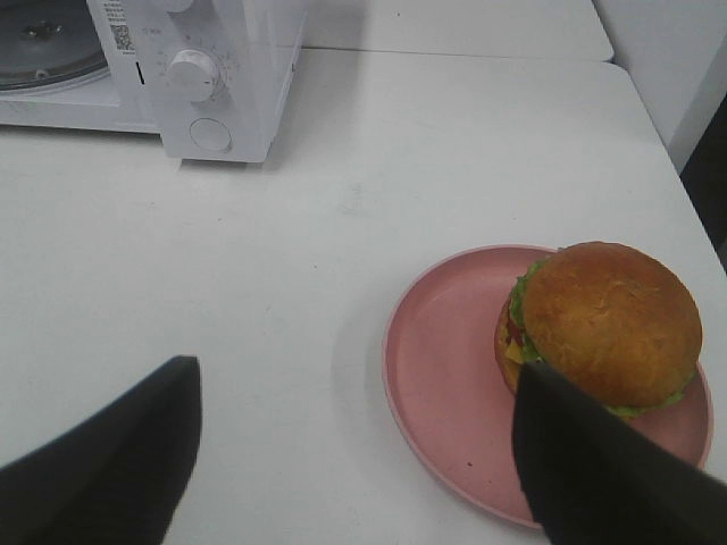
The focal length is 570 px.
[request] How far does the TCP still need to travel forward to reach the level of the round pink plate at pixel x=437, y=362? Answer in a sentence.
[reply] Measured along the approach axis, the fingertips are short of the round pink plate at pixel x=437, y=362 by 24.6 cm.
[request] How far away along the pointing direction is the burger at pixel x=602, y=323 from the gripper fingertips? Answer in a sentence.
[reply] Moving straight along its axis, the tool tip reaches the level of the burger at pixel x=602, y=323 after 17.9 cm.
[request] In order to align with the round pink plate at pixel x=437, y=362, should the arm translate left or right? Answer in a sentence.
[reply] The lateral correction needed for the round pink plate at pixel x=437, y=362 is to the right.
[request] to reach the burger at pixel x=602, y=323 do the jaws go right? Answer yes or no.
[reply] yes
